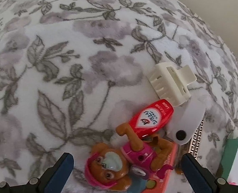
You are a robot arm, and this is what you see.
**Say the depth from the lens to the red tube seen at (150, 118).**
Relative to the camera, the red tube seen at (150, 118) sits at a depth of 12.2 centimeters.

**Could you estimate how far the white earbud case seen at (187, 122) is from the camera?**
Judging by eye, the white earbud case seen at (187, 122) is 10.1 centimeters from the camera.

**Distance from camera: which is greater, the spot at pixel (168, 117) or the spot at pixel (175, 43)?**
Out of the spot at pixel (168, 117) and the spot at pixel (175, 43), the one further from the camera is the spot at pixel (175, 43).

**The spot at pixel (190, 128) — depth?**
Looking through the camera, the spot at pixel (190, 128) is about 9.9 centimeters away.

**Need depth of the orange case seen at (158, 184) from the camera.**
The z-distance from the camera to the orange case seen at (158, 184) is 10.2 centimeters.

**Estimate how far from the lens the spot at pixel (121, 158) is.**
From the viewpoint of this photo, the spot at pixel (121, 158) is 9.3 centimeters away.

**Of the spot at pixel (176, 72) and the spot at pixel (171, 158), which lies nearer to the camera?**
Between the spot at pixel (176, 72) and the spot at pixel (171, 158), the one more in the foreground is the spot at pixel (171, 158).

